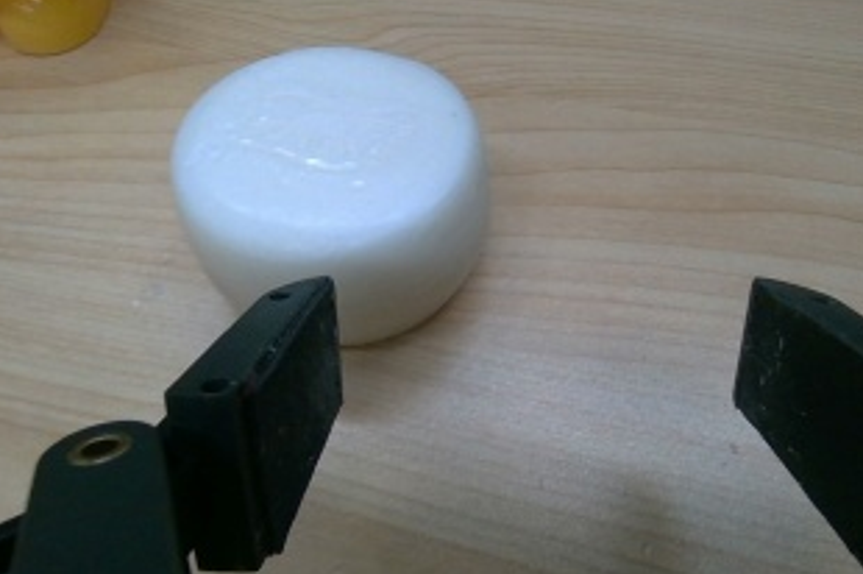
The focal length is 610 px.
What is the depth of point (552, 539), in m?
0.116
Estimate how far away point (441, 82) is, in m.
0.134
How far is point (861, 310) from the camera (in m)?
0.147
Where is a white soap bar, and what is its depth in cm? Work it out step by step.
Position in the image: (327, 163)
Endpoints: (176, 196), (485, 196)
Size in the image = 485 - 176 = 309 px
Actual size ≈ 6.0 cm
Depth = focal length * actual size / size in the image = 610 * 6.0 / 309 = 11.8 cm
